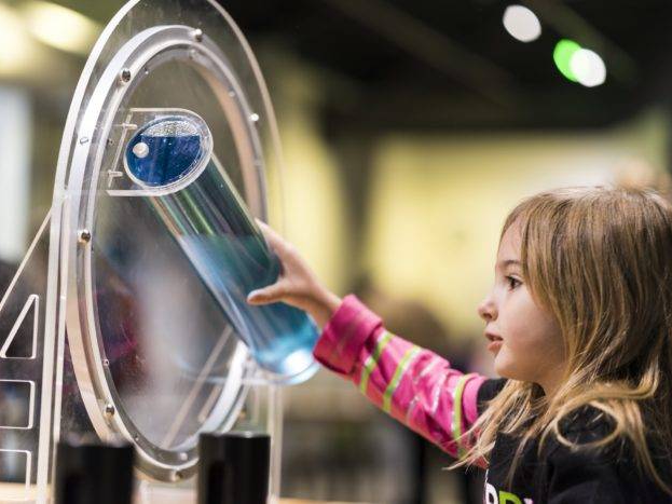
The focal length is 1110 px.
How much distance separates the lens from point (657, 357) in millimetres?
963

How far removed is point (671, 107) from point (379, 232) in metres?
1.60

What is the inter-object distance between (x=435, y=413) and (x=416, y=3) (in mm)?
3345

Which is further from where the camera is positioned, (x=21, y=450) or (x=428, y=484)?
(x=428, y=484)

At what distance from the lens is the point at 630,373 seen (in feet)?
3.18

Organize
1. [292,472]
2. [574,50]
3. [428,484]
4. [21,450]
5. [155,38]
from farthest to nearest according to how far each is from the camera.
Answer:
[292,472] → [574,50] → [428,484] → [155,38] → [21,450]

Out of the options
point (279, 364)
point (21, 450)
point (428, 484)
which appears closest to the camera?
point (21, 450)

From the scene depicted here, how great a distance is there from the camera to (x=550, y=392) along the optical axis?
1.02 meters

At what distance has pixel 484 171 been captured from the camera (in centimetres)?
557

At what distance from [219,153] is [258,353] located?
0.72ft

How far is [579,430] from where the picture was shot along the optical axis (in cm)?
88

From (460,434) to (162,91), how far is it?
0.49 meters

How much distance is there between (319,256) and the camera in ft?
18.2

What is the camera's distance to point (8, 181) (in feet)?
3.64

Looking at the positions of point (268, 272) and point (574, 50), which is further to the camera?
point (574, 50)

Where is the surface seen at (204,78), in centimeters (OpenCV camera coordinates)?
(-13, -17, 112)

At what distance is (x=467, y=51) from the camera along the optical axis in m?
4.99

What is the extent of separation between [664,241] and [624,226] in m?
0.04

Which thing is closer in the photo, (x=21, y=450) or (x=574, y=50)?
(x=21, y=450)

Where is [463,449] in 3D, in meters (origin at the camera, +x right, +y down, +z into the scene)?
(0.14, 0.22, 1.22)

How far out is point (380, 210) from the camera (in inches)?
227

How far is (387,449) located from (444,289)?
1.13 meters

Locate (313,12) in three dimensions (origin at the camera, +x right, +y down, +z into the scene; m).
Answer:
(-0.09, -0.99, 4.61)
